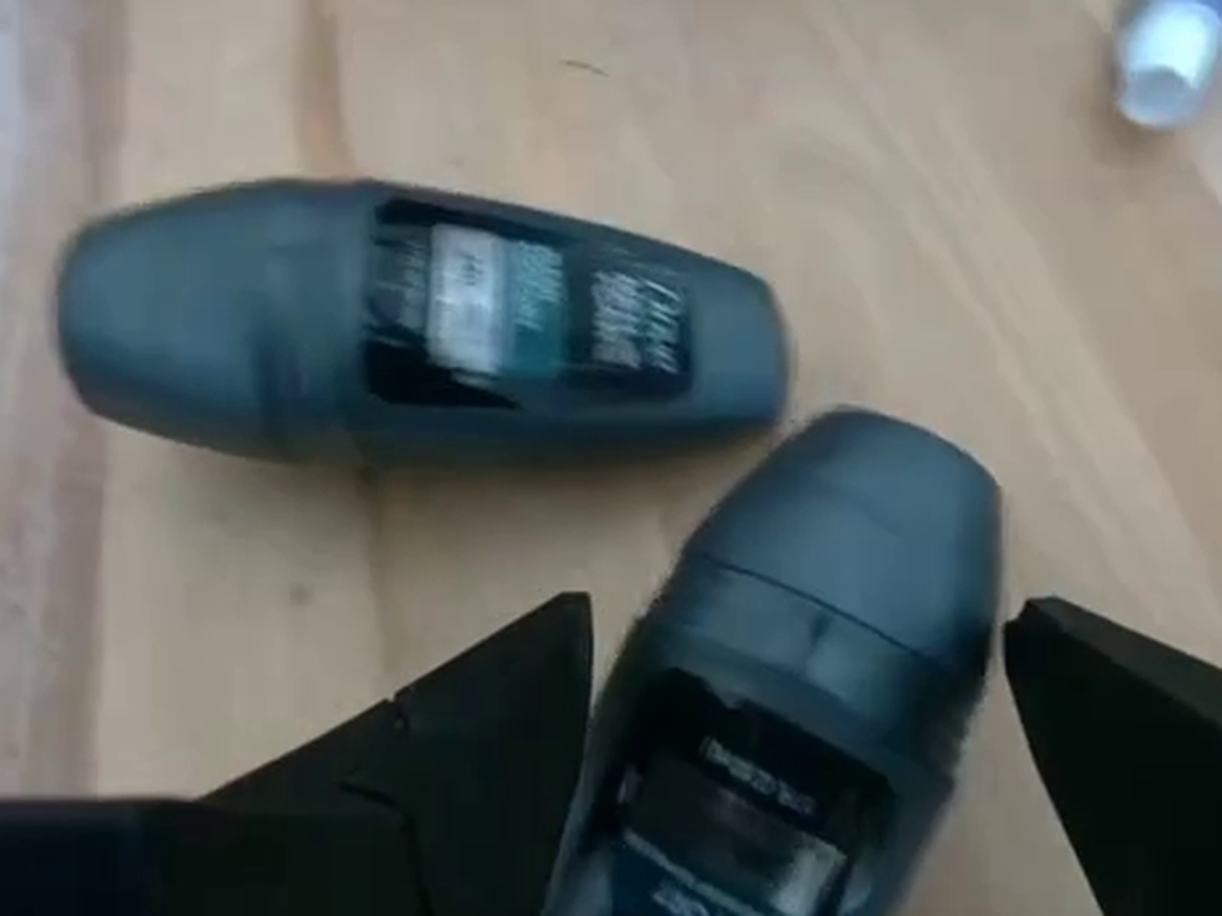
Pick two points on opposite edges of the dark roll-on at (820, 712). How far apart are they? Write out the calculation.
Actual size ≈ 4.2 cm
Endpoints: (617, 657), (961, 751)
Size in pixels = sqrt((961 - 617)^2 + (751 - 657)^2) = 357 px
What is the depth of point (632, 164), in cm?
18.9
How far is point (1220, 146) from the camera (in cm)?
19.8
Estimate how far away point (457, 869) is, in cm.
6.7
